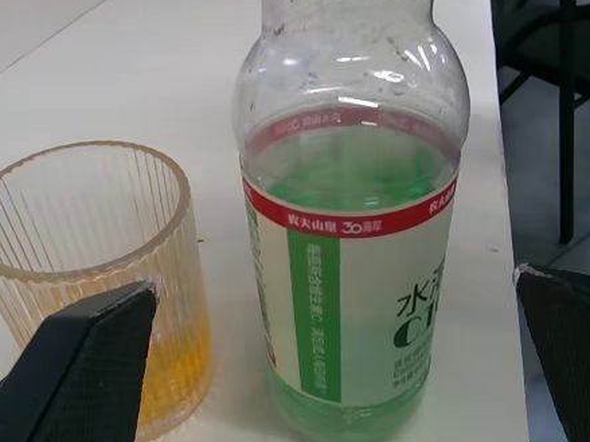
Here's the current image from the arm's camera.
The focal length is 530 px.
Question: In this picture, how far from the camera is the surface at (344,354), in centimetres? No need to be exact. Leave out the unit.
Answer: 16

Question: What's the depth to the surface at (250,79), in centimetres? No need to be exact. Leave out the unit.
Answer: 14

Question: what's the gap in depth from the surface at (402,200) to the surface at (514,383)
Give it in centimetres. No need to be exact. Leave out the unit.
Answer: 9

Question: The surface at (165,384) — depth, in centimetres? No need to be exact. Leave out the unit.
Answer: 19

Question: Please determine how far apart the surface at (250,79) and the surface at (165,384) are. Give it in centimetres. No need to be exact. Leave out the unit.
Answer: 11

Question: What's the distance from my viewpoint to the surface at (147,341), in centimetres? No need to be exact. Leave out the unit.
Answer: 9

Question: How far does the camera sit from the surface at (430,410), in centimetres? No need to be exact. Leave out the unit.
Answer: 21

